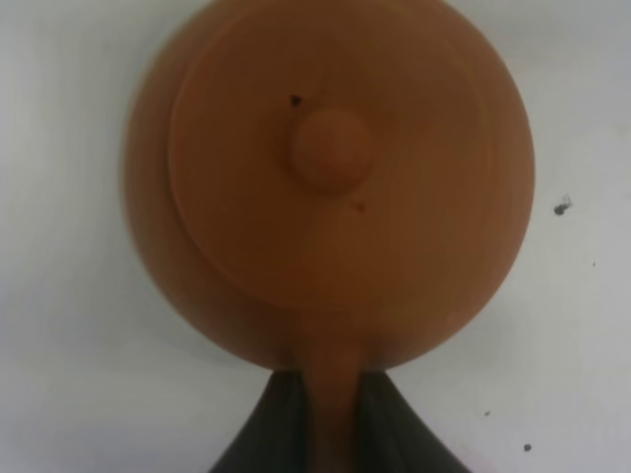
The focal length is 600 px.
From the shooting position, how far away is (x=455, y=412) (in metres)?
0.169

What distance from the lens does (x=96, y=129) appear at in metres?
0.164

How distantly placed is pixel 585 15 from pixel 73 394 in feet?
0.569

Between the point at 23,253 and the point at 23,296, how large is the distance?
1.3cm

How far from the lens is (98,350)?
0.178 m

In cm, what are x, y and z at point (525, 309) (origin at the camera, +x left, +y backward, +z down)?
(-5.6, -16.1, 2.0)

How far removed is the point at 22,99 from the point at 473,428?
155mm

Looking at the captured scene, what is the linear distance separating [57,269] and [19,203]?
2.1cm

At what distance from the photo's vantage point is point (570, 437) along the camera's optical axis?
16.6 cm

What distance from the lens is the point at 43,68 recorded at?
163mm

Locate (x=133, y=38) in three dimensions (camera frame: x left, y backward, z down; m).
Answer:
(0.047, -0.157, -0.051)

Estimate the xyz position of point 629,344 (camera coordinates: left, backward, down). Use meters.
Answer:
(-0.083, -0.159, 0.029)

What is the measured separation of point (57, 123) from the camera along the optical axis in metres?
0.165

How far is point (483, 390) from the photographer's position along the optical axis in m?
0.167

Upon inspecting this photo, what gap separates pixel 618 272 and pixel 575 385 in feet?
0.109

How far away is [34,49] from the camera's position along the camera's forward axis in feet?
0.535

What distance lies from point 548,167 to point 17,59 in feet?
0.470

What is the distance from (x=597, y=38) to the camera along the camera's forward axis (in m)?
0.142
